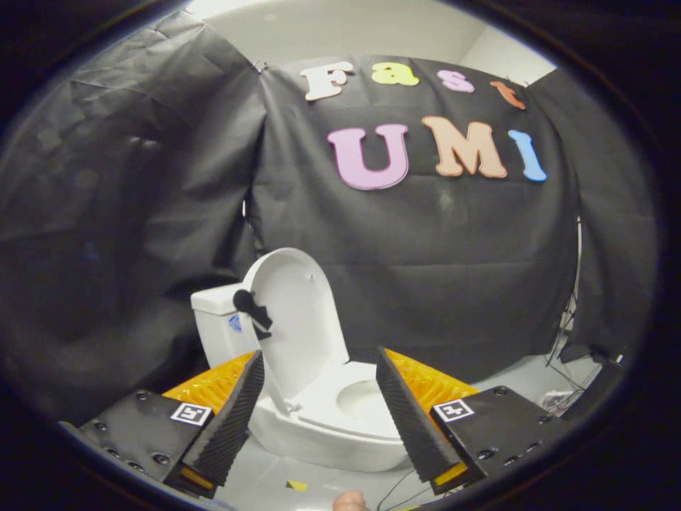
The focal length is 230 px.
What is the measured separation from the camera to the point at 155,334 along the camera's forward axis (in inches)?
13.98

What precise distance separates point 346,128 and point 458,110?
521 mm

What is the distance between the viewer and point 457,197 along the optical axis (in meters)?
0.75

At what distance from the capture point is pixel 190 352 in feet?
1.42

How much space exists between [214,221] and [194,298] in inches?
12.53

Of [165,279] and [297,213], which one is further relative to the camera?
[297,213]

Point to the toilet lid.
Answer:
(297,319)

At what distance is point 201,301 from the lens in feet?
1.26

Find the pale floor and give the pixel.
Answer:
(276, 479)

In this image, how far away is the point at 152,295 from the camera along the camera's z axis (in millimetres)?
392

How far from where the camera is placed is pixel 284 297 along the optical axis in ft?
1.68

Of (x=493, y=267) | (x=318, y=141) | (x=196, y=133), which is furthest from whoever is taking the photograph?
(x=318, y=141)

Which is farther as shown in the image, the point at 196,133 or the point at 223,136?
the point at 223,136

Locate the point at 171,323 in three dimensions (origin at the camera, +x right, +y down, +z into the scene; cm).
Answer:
(-38.5, 17.7, 40.7)

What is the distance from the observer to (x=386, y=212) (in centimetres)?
80.1

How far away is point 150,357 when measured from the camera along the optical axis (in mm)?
308

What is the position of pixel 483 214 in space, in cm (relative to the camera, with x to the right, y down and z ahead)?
(53.8, -18.0, 74.4)

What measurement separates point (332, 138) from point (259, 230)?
0.50 m

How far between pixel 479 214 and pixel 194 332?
3.278ft
